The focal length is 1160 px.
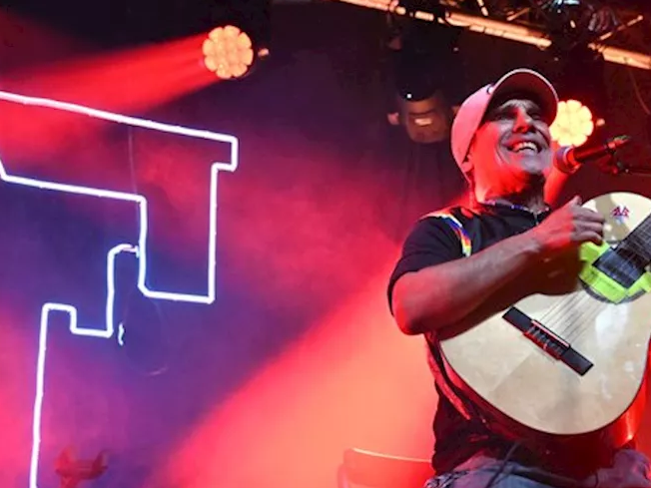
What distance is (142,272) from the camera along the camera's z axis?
617 cm

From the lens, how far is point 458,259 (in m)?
3.43

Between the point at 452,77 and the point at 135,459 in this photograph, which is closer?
the point at 135,459

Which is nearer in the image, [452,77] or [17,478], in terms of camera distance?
[17,478]

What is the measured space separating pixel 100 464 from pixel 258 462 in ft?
3.78

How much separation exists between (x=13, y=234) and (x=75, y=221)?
1.09 ft

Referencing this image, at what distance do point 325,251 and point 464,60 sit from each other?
1.65 metres

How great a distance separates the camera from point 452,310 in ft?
11.0

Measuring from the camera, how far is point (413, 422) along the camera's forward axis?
666 cm

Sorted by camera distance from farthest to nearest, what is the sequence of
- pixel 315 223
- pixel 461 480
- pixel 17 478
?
pixel 315 223, pixel 17 478, pixel 461 480

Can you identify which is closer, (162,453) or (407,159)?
(162,453)

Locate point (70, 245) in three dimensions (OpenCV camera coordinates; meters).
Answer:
(-1.31, 0.01, 6.04)

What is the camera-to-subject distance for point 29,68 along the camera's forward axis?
6.19 meters

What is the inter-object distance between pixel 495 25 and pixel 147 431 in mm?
3208

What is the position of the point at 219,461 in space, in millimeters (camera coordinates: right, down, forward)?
(-550, 1129, 6037)

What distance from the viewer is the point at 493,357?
11.0ft

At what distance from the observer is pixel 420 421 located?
263 inches

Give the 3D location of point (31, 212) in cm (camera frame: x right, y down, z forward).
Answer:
(-150, -16, 599)

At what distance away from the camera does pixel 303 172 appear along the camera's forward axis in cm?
677

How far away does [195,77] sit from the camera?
6.56m

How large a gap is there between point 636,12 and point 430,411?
2.79 m

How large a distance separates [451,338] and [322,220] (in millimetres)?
3415

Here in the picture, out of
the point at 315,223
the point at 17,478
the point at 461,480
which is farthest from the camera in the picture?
the point at 315,223
